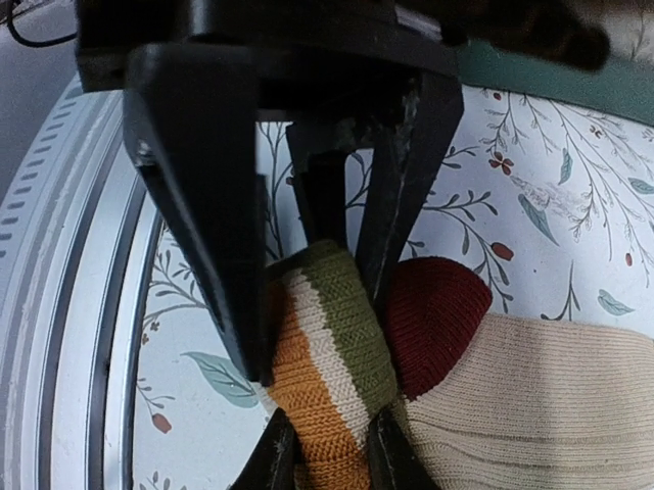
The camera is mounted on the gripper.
Prompt: Tell me which way, left or right, the TCP should go for the beige sock.
Response: right

Prompt: Is the beige sock beyond where the jaws end up after a 2 centimeters advance along their pointing direction?
Response: No.

Prompt: For the hand to aim right at the beige sock, up or down according to its camera?
Response: down

